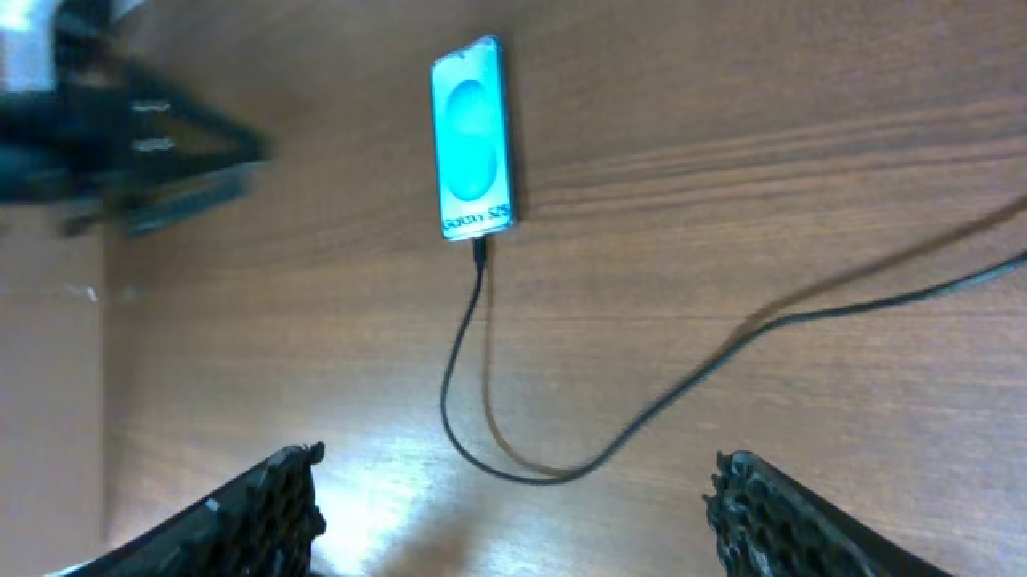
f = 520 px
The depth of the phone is 40.6 cm.
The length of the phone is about 14.9 cm.
